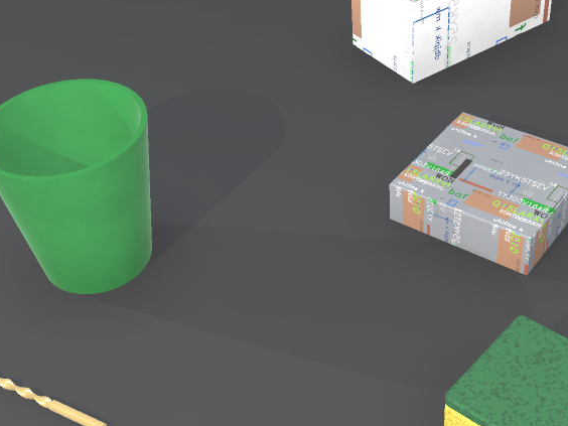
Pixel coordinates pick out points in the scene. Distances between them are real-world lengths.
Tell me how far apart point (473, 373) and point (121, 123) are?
225 mm

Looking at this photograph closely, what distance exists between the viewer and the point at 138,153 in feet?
1.502

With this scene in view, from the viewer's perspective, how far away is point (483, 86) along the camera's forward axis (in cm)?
61.5

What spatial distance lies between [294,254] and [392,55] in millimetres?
187

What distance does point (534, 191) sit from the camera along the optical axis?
492 millimetres

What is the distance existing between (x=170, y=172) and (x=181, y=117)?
0.190 ft

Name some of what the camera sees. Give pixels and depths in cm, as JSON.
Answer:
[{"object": "box", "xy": [492, 190], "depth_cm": 49.5}, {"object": "cup", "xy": [83, 206], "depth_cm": 45.0}]

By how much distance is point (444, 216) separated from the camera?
495 millimetres

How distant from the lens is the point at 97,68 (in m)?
0.671

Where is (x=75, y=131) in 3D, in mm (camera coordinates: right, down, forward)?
(-112, -44, 510)

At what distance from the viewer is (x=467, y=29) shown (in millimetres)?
625

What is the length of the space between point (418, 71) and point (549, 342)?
0.857 ft

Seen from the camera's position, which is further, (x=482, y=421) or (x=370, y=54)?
(x=370, y=54)

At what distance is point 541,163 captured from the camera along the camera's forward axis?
0.509 meters

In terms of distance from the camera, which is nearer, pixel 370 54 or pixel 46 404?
pixel 46 404

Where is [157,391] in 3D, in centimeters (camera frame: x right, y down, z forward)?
(-5.9, 8.4, 44.6)

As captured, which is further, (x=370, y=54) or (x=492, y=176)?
(x=370, y=54)

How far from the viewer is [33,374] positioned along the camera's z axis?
461 mm
